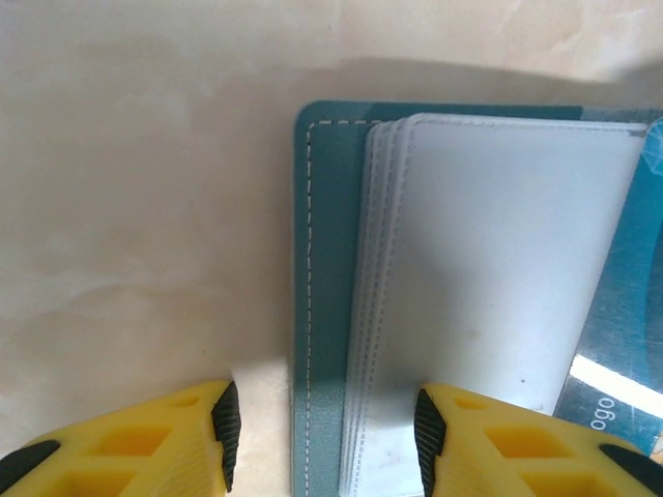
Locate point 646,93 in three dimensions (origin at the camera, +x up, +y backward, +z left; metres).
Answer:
(0.034, -0.087, -0.069)

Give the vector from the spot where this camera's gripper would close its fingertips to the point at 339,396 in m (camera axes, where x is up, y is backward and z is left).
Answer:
(0.000, -0.002, -0.003)

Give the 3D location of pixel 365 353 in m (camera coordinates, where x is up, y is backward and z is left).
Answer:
(-0.022, -0.089, -0.009)

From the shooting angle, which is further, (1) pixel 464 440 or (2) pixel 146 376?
(2) pixel 146 376

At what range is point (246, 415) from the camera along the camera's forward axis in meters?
0.096

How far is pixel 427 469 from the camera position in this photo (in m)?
0.086

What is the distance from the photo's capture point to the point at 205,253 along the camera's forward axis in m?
0.079

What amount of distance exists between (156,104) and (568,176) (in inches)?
3.07

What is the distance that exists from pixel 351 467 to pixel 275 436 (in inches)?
0.84

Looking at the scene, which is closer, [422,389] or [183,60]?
[183,60]

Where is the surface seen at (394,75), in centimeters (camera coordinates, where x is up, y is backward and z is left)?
(3.3, -7.5, -1.3)

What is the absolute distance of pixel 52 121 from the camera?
0.066 meters

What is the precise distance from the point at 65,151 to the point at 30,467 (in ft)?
0.160

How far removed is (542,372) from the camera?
0.328 feet

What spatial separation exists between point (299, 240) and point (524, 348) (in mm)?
60

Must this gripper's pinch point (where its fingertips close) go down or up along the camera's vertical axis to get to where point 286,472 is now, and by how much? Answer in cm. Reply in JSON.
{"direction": "down", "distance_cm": 2.3}

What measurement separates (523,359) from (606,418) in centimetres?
3.5

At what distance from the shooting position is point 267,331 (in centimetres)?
8.9

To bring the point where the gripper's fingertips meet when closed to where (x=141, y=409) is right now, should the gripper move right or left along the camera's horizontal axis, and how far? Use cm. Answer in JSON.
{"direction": "left", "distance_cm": 3.5}

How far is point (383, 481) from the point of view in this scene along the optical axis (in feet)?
0.350

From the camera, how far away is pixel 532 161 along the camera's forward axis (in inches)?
3.04

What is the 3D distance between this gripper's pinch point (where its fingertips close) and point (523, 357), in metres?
0.048

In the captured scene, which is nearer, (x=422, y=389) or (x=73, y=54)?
(x=73, y=54)

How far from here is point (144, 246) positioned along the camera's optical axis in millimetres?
76
